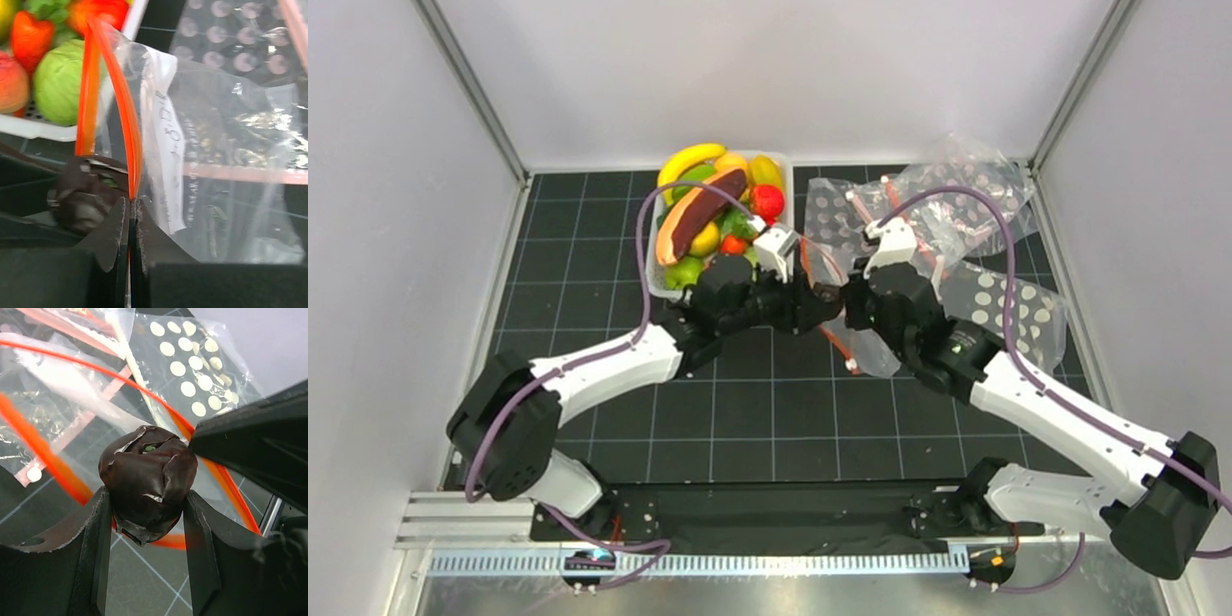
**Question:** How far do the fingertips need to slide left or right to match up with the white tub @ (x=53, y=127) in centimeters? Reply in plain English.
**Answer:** For the white tub @ (x=53, y=127): 7.6cm to the left.

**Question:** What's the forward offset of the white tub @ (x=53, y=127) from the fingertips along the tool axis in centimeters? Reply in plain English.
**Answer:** 13.3cm forward.

